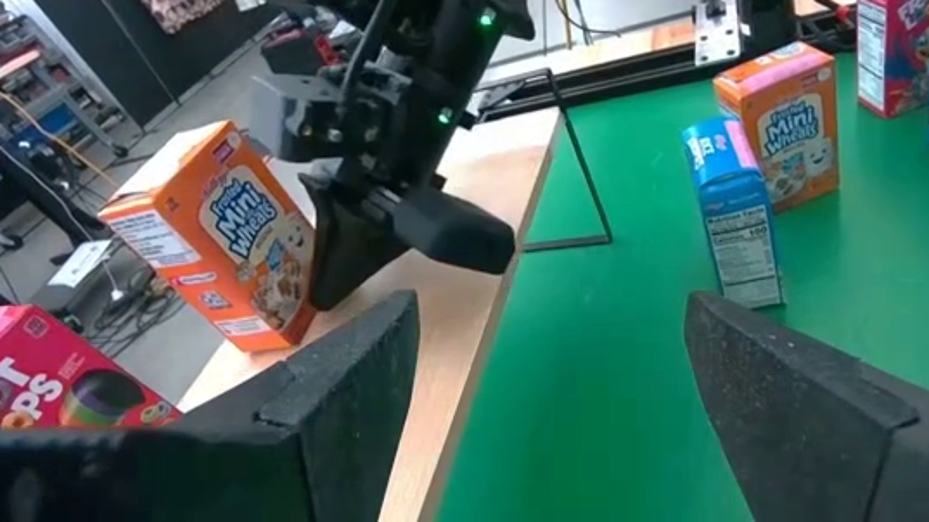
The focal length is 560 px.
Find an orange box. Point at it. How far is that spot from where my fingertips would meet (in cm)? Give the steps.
Where the fingertips would meet: at (555, 314), depth ≈ 11.0 cm
Orange box: at (205, 211), depth ≈ 30.4 cm
Forward = object depth − fingertip depth = 30.4 − 11.0 = 19.4 cm
Right of the fingertips ≈ -17.3 cm
Down from the fingertips ≈ -2.2 cm
Total distance = √(forward² + right² + down²) = √(19.4² + (-17.3)² + (-2.2)²) = 26.1 cm
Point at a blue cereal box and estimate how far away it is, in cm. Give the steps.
Location: (727, 175)
Opposite edges: (704, 221), (770, 205)
Apparent span = √((770 − 704)² + (221 − 205)²) = 68 px
Real span ≈ 3.9 cm
Distance from the camera = focal length × real span ÷ apparent span = 560 × 3.9 ÷ 68 = 32.1 cm
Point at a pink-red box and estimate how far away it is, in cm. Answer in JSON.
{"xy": [32, 377], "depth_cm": 22.2}
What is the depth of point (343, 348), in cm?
7.9
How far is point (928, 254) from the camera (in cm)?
38.6
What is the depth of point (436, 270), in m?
0.341
